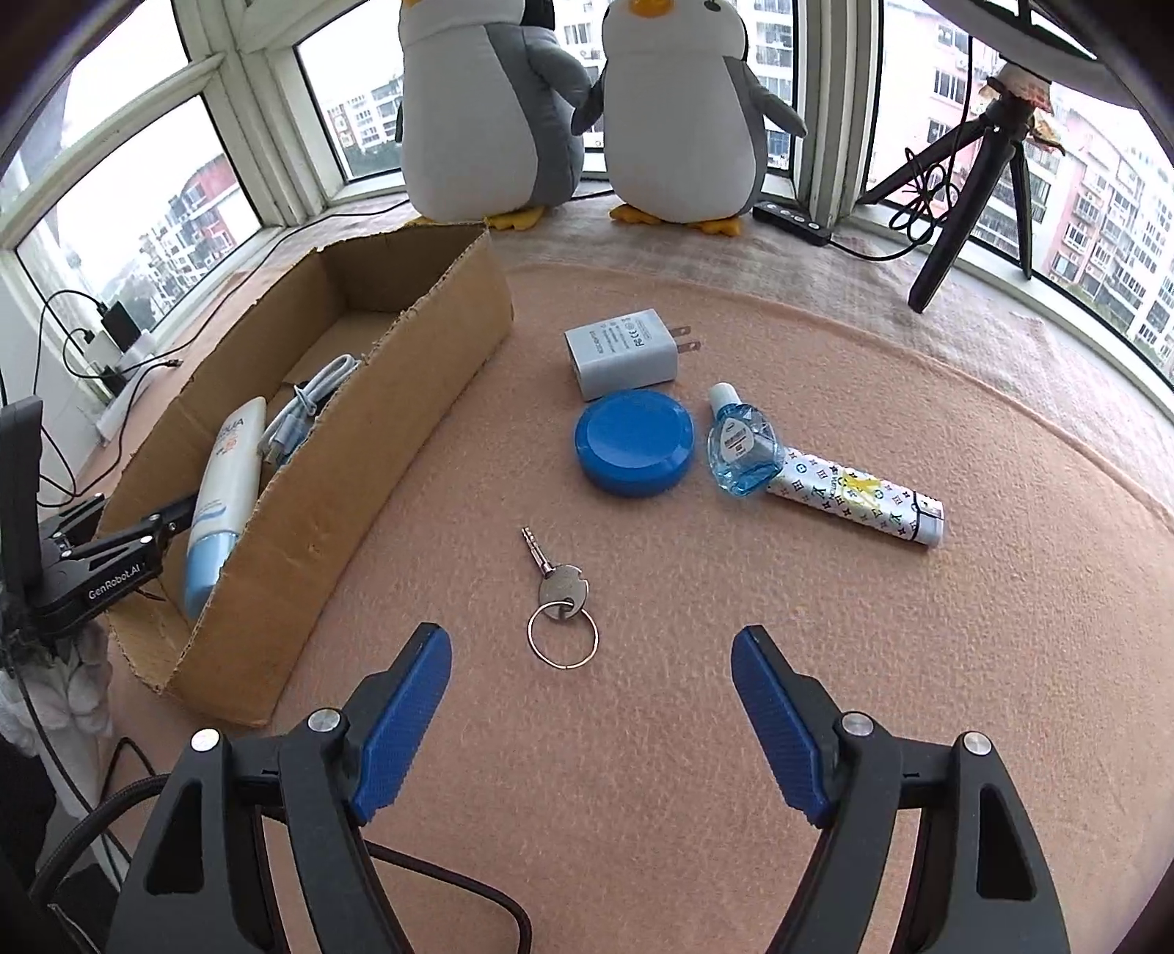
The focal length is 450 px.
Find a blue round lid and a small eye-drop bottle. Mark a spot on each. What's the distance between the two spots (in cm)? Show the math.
Blue round lid: pixel (633, 439), depth ≈ 17.9 cm
Small eye-drop bottle: pixel (743, 448), depth ≈ 16.1 cm
Offset across the image ≈ 4.0 cm
Depth offset = 17.9 - 16.1 = 1.8 cm
Total distance = √(offset across the image² + depth offset²) = √(4.0² + 1.8²) = 4.4 cm
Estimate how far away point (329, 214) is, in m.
0.48
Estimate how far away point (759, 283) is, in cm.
25.1
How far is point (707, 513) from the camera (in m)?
0.17
